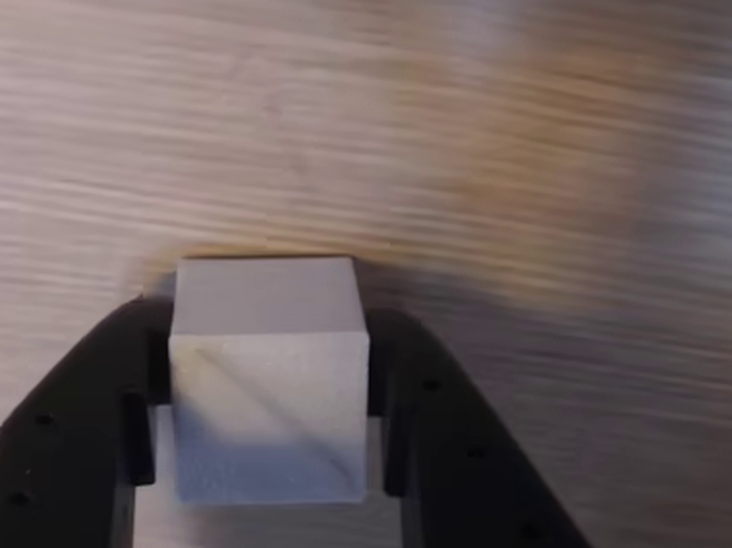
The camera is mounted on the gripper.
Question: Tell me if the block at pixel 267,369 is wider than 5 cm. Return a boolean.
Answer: False

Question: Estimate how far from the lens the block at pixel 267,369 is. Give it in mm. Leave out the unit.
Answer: 114

